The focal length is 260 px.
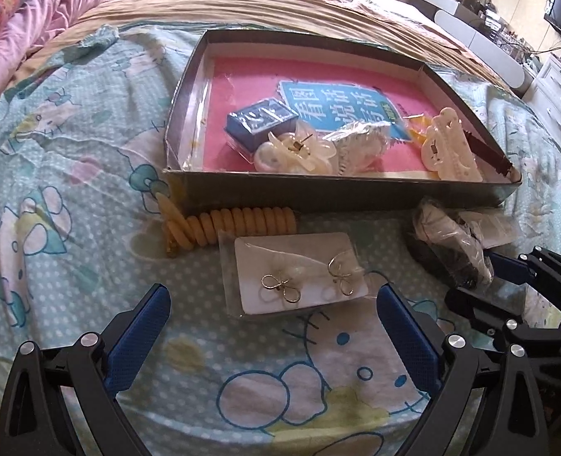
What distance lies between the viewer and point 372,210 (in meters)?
0.156

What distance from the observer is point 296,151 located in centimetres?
14.1

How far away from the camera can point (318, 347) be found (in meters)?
0.115

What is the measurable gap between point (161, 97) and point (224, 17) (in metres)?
0.319

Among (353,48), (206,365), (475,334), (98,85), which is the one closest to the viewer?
(206,365)

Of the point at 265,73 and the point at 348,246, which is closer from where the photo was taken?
the point at 348,246

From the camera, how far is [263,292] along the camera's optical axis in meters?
0.113

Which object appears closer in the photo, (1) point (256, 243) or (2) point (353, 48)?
(1) point (256, 243)

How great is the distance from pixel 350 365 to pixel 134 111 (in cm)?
24.9

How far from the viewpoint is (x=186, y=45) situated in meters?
0.268

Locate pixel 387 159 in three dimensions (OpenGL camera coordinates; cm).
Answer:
(8.8, 5.5, -19.1)

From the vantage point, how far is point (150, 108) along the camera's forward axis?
7.29 inches

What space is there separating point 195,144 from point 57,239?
118mm

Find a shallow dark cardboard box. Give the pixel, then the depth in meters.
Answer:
(334,193), 0.134 meters

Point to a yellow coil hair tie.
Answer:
(231, 222)

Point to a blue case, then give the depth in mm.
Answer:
(259, 123), 152 mm

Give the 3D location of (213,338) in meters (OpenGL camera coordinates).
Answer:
(-0.031, -0.053, -0.110)

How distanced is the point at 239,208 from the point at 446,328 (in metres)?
0.147

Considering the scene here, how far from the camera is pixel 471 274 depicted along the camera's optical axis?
0.413ft

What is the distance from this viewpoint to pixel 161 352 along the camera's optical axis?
0.102m
